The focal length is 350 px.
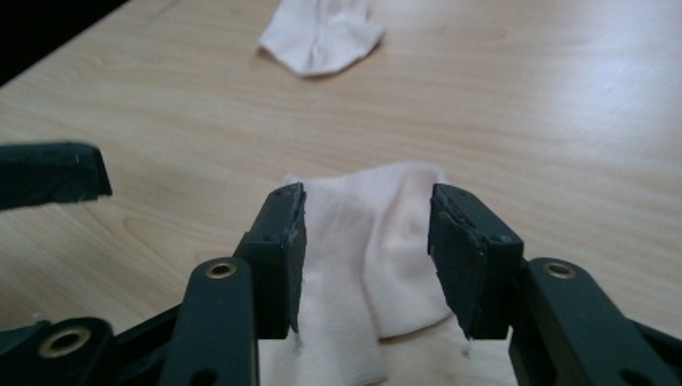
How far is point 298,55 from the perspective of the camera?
264 millimetres

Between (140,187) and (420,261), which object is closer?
(420,261)

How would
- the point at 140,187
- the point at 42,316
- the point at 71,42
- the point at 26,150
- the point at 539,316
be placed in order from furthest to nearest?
the point at 71,42 → the point at 140,187 → the point at 42,316 → the point at 26,150 → the point at 539,316

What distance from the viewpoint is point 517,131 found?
0.613 feet

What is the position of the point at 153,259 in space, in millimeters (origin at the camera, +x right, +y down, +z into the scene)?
(-97, 35, 180)

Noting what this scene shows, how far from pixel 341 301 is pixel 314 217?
4.6cm

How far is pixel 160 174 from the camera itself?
8.59 inches

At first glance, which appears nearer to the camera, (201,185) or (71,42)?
(201,185)

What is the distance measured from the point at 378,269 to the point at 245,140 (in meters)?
0.12

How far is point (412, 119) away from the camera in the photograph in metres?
0.21

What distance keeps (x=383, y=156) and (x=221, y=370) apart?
6.22 inches

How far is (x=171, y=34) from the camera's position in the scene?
337 mm

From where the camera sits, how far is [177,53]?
12.22 inches

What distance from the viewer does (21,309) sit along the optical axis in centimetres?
17.6

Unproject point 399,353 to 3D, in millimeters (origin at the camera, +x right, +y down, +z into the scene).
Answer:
(23, 61, 133)

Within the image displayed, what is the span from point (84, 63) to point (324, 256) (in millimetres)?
332

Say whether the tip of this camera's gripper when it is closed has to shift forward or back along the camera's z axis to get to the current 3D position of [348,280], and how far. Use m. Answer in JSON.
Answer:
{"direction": "forward", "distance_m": 0.041}

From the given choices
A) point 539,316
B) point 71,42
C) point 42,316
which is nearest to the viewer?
point 539,316

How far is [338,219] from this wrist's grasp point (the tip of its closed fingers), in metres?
0.06

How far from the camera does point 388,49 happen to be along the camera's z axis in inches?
10.01

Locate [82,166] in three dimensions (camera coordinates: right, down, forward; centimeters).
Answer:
(-10.0, -1.0, 13.5)

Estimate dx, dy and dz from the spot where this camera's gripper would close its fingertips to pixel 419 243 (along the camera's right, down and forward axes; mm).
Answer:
(27, 17, 46)

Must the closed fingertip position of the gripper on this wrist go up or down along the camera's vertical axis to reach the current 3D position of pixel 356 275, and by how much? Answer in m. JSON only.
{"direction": "down", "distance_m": 0.030}

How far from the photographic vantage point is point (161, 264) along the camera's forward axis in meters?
0.18

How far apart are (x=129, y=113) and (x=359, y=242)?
8.53 inches

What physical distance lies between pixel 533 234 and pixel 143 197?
0.691ft
